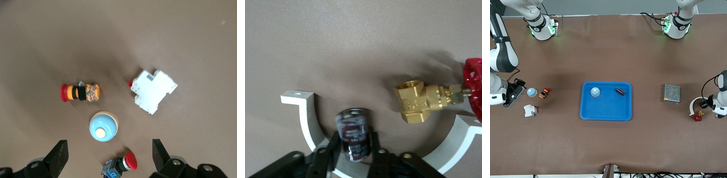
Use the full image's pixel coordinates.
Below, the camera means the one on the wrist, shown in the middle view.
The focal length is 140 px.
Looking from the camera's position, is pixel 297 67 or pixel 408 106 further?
pixel 297 67

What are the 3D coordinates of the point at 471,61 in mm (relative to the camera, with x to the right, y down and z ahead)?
(81, -22, 107)

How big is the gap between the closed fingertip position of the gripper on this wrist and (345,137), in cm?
3.5

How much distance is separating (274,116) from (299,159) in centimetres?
8.7

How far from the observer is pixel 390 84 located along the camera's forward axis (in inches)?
5.71

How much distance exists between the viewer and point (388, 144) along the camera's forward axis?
162mm

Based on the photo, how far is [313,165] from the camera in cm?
9.3

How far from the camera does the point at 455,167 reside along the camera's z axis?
0.161 meters

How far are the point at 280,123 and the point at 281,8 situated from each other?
0.407 ft

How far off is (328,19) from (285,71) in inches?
2.81

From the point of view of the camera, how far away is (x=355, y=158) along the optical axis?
0.136m

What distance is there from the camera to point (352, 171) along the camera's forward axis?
159 millimetres

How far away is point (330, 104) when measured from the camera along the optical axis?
15.7cm

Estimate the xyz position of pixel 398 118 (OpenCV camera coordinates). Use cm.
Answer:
(3.6, 2.9, 15.3)

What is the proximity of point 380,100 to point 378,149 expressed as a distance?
49mm

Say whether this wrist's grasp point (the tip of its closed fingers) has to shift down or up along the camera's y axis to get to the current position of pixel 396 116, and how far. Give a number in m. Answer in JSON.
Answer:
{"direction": "up", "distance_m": 0.035}

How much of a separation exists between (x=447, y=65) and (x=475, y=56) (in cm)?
2.5

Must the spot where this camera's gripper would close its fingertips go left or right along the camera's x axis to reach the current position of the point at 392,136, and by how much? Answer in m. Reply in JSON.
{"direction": "right", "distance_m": 0.041}

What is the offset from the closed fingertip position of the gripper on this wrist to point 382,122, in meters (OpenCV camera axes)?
(0.029, -0.028, -0.008)

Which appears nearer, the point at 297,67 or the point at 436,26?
the point at 436,26

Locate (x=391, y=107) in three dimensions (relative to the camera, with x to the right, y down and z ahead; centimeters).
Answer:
(2.8, 1.8, 15.1)

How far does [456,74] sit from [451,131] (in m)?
0.058

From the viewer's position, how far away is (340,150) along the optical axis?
6.59 inches

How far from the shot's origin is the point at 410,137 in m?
0.157
